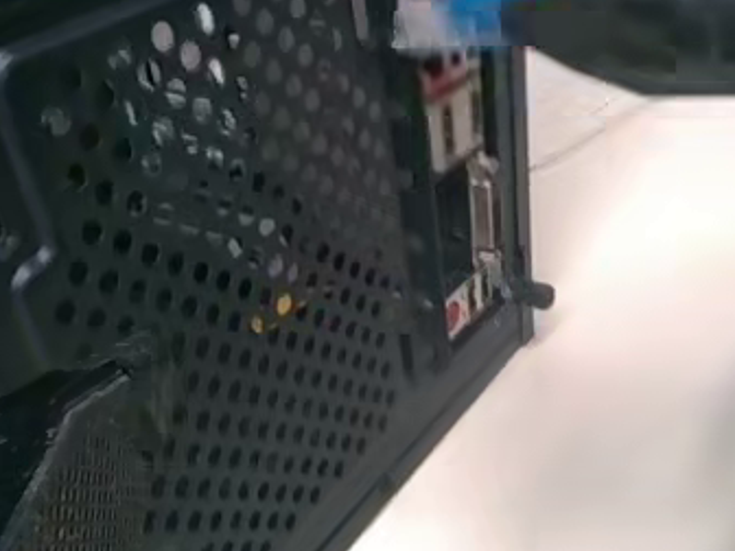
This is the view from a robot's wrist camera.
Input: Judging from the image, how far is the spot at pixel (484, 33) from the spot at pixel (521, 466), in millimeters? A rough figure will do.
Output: approximately 153 millimeters
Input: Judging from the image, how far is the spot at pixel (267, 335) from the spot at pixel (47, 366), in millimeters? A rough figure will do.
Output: approximately 59 millimeters
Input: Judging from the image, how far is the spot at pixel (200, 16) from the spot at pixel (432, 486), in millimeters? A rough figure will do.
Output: approximately 164 millimeters
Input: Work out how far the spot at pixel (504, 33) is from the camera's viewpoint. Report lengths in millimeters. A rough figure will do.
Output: approximately 163 millimeters
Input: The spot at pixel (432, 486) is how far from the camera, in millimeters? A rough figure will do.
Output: approximately 271 millimeters
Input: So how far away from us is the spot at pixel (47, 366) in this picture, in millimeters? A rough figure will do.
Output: approximately 154 millimeters
